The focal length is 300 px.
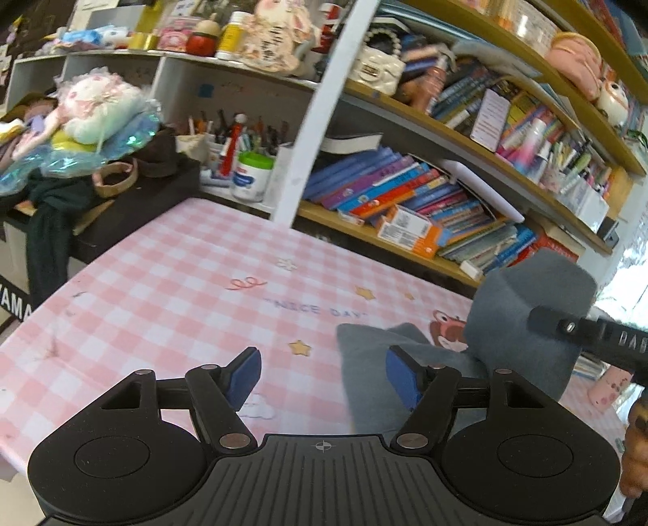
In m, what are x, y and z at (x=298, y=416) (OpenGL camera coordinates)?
(-0.025, -0.127, -0.261)

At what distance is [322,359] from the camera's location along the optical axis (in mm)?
339

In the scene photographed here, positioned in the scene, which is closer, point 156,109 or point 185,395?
point 185,395

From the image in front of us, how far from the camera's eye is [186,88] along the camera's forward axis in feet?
2.129

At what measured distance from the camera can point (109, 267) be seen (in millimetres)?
314

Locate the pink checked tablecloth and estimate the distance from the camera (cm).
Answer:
(170, 291), 33.0 cm

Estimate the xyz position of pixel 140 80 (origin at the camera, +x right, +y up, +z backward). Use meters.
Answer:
(-0.529, 0.573, -0.607)

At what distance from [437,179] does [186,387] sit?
0.685 m

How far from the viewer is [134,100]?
1.314ft

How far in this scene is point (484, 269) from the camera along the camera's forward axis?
0.740 m

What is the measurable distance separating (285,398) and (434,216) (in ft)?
1.849

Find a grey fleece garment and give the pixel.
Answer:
[523, 324]

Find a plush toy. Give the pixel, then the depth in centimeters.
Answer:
(97, 109), 35.0 centimeters

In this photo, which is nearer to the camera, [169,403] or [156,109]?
[169,403]

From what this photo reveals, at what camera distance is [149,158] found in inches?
17.54

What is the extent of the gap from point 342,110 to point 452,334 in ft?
2.038

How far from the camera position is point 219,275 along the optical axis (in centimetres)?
39.6

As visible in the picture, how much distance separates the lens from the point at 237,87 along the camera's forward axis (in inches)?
28.23

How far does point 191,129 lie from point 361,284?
585 mm

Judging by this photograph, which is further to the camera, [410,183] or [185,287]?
[410,183]
